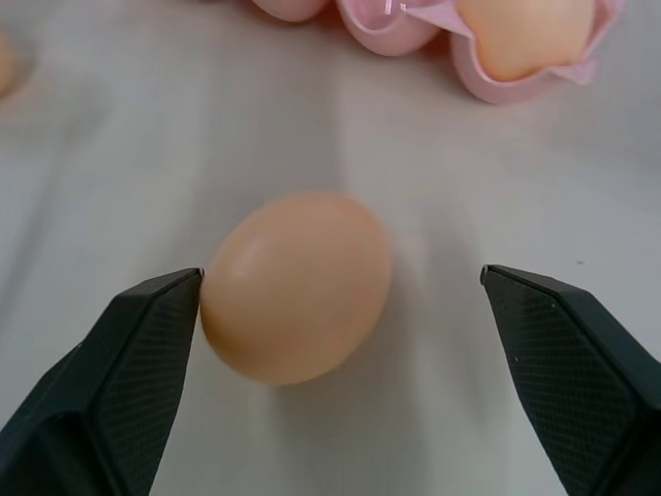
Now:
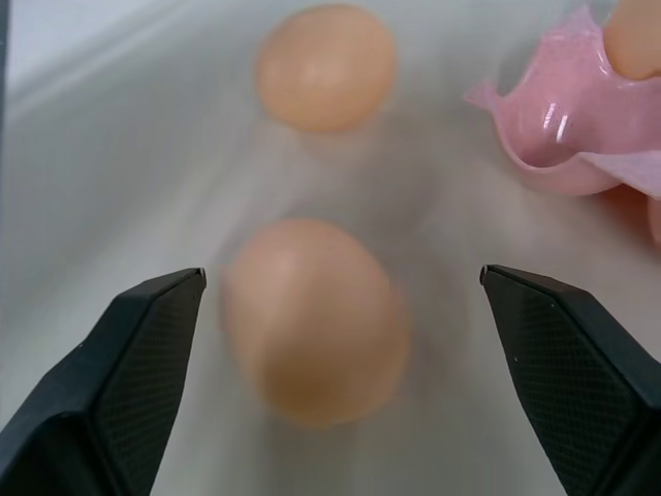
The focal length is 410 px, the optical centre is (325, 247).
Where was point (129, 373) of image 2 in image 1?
on the gripper
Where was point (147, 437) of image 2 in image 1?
on the gripper
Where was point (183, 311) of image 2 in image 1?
on the gripper
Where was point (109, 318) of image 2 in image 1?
on the gripper
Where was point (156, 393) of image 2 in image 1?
on the gripper
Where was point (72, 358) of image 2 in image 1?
on the gripper
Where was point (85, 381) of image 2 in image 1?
on the gripper
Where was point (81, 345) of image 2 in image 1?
on the gripper
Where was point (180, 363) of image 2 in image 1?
on the gripper
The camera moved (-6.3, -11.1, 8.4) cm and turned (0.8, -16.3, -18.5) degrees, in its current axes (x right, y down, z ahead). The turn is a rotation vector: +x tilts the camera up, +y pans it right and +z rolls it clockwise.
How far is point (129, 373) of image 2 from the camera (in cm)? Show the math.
Match in image 1: it moves with the camera, so can't triangulate
Depth by eye ≈ 6.2 cm
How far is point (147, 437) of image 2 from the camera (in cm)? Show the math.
Match in image 1: it moves with the camera, so can't triangulate
Depth by eye ≈ 6.8 cm
